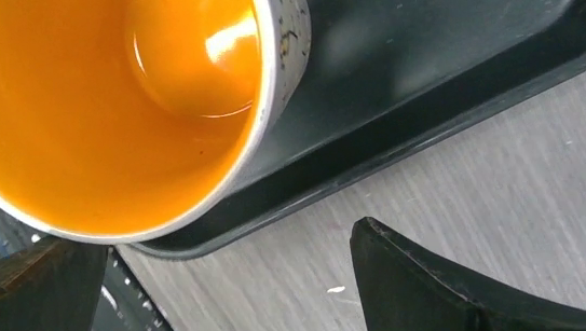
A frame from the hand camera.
Input: What is the depth value of the black tray at (476, 67)? [metres]
Output: 0.20
Input: What distance separates the spot at pixel (505, 113) from the camera? [metres]
Output: 0.21
Input: How far does the orange-lined whitish mug at (87, 67) lie from the point of view of this shot? [metres]
Output: 0.14
Input: Is the spot at pixel (489, 179) more than 0.1 m from where the picture was taken? (Y/N)
Output: Y
